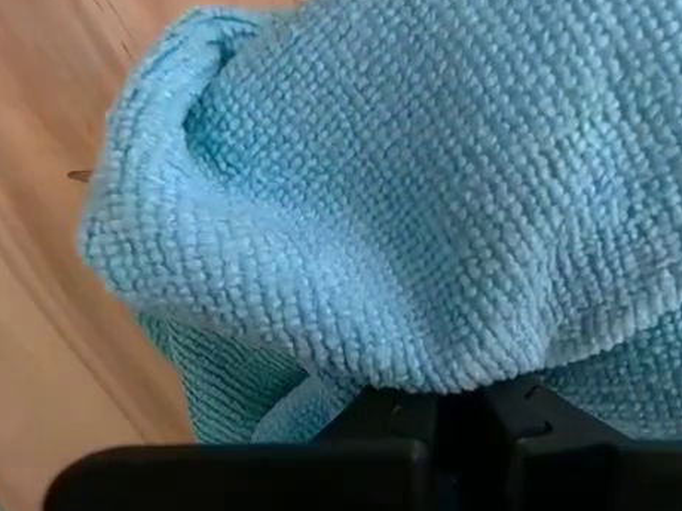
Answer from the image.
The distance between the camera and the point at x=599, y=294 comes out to 7.5 cm.
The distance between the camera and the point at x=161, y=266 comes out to 8.1 cm.
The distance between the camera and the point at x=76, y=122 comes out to 14.2 cm.
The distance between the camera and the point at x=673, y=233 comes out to 7.2 cm.
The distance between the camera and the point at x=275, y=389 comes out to 10.6 cm.
